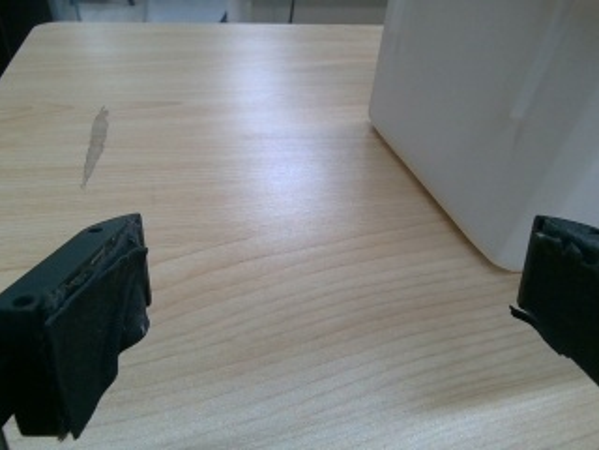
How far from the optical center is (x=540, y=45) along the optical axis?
139 millimetres

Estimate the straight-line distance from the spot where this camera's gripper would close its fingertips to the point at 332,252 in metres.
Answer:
0.076

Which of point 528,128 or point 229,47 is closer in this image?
point 528,128

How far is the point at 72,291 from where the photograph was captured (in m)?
0.064

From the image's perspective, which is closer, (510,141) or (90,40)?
(510,141)

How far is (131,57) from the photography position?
341 mm

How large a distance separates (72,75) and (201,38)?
0.138m

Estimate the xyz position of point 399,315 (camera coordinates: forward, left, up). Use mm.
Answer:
(165, -40, -37)

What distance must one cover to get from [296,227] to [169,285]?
66 millimetres

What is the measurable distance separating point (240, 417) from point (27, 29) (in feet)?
4.198

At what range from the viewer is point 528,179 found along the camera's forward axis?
0.505 ft

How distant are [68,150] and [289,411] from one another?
0.191 metres

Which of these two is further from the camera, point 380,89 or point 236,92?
point 236,92

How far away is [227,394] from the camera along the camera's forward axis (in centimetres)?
13.3

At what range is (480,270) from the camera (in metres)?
0.190

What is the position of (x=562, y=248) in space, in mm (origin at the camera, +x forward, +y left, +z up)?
(84, -54, -5)

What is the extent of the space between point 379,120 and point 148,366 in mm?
203

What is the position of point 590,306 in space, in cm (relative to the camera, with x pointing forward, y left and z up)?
(7.9, -5.6, -1.6)

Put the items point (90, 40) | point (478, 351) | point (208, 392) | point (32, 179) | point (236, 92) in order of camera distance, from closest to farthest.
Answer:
1. point (208, 392)
2. point (478, 351)
3. point (32, 179)
4. point (236, 92)
5. point (90, 40)

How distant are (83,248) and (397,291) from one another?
0.435 feet

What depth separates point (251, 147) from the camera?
0.822 feet

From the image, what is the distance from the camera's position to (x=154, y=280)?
0.166 meters

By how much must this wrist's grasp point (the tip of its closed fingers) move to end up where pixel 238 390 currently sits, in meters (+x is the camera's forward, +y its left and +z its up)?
(0.021, 0.028, -0.048)

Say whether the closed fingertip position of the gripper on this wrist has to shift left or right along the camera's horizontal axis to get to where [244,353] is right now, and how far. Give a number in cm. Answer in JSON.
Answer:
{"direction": "left", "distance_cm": 2.7}

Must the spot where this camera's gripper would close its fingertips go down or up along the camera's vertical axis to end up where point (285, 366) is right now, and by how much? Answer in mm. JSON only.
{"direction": "down", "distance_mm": 42}

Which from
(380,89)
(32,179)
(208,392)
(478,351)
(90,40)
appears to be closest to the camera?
(208,392)

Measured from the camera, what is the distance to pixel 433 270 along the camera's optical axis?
0.187 m
